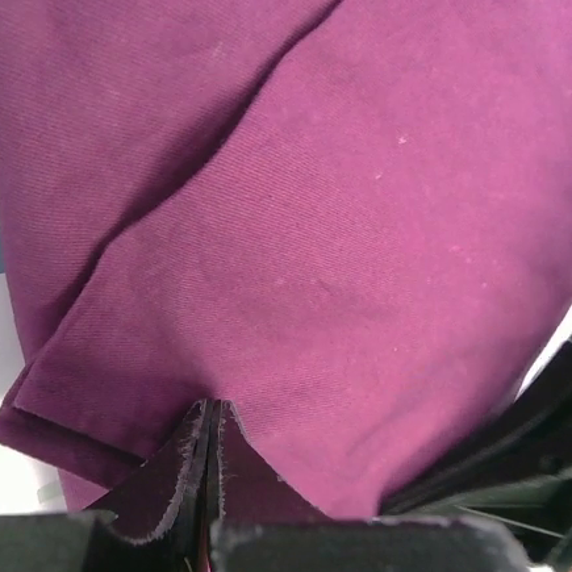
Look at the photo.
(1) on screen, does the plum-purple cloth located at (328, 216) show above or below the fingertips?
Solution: above
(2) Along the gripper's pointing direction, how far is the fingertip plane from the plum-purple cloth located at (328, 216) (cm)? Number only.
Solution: 4.0
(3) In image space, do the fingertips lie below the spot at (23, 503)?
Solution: no
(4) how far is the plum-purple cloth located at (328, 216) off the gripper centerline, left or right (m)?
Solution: 0.033 to the right
